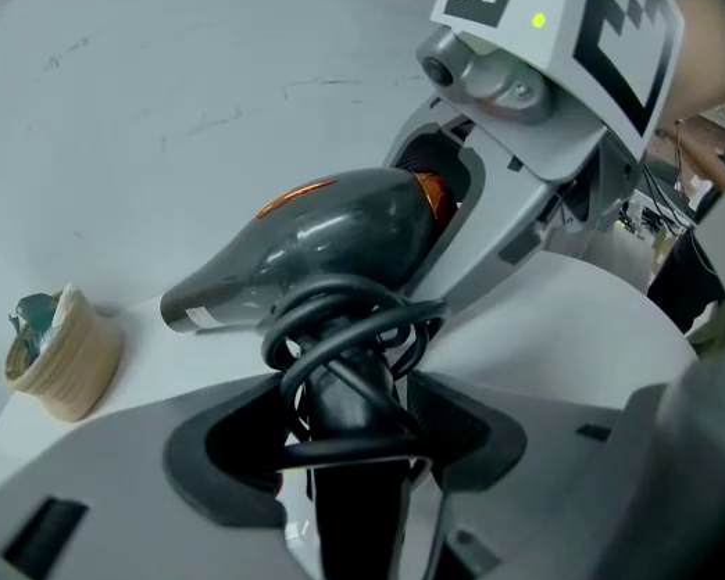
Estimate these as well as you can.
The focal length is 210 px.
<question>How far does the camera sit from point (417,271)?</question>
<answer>9.9 cm</answer>
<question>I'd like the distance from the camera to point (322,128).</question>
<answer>18.9 cm</answer>
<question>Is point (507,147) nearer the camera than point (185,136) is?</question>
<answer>Yes</answer>
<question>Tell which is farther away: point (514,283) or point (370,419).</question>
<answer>Point (514,283)</answer>
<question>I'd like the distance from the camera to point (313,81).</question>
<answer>15.2 cm</answer>
